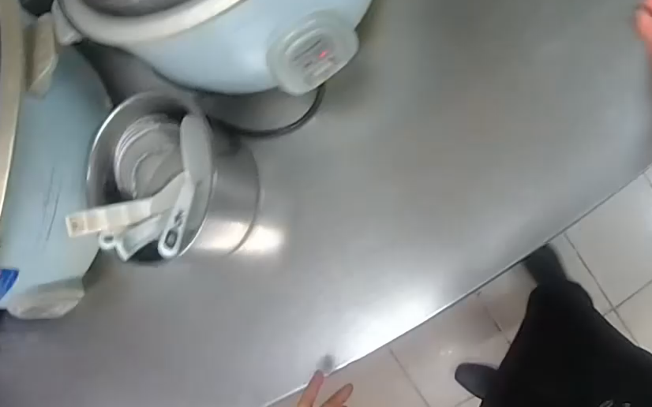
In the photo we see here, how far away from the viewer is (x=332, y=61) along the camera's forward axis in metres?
0.53

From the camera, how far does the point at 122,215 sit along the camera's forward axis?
1.787 ft

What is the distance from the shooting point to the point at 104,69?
2.149ft

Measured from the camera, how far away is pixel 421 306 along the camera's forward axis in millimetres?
564

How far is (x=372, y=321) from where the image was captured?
574 millimetres

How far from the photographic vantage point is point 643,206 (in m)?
1.22

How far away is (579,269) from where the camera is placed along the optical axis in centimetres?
120.1

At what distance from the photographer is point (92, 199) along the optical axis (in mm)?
567
